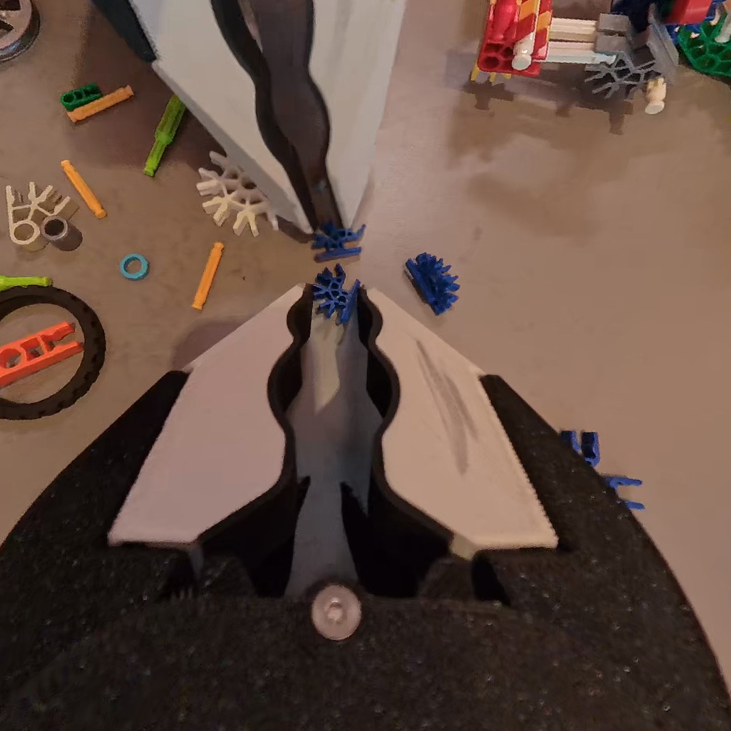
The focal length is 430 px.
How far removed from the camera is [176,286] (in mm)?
149

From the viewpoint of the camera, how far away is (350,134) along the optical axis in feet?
0.374

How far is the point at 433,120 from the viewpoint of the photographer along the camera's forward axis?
17.1 centimetres

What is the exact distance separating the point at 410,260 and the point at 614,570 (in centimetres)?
11.5

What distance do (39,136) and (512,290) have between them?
188 mm

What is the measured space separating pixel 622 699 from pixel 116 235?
0.573 feet

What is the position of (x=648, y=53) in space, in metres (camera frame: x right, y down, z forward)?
(0.101, -0.113, 0.154)

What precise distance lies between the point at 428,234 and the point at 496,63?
6.9 cm

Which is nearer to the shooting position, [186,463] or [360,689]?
[360,689]

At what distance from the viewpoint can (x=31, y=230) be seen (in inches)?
5.65

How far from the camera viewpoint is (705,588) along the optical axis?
156 millimetres

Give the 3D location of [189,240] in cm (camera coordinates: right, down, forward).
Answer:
(-6.5, -4.7, 15.2)

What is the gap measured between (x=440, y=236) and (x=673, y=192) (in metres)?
0.100

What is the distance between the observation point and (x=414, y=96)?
17.2 centimetres

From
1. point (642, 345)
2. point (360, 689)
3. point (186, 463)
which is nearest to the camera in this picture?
point (360, 689)

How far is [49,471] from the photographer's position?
13.5 centimetres

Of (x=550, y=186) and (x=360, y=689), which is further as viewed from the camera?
(x=550, y=186)

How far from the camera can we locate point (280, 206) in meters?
0.137

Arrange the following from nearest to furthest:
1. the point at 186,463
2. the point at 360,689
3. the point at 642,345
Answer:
1. the point at 360,689
2. the point at 186,463
3. the point at 642,345

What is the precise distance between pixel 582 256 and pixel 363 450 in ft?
0.369

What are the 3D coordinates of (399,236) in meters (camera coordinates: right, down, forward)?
(0.012, -0.050, 0.162)

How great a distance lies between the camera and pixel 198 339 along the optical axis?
14.7 cm

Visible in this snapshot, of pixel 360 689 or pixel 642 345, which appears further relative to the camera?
pixel 642 345
